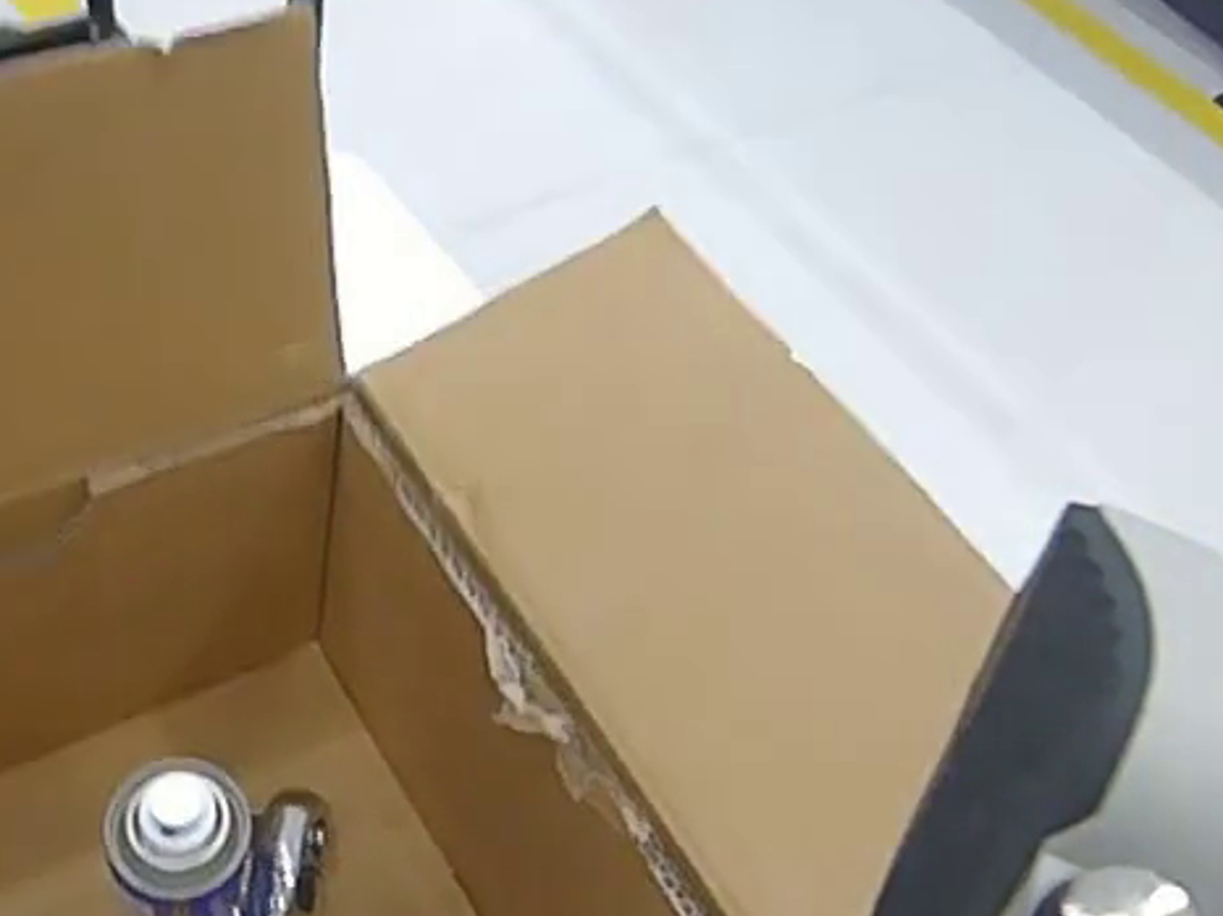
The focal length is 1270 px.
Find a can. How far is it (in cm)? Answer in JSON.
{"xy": [179, 828], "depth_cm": 36.2}
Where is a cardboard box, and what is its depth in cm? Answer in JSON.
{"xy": [612, 644], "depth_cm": 35.7}
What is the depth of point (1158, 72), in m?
2.129
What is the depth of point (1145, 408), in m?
1.640
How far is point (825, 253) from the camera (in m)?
1.743
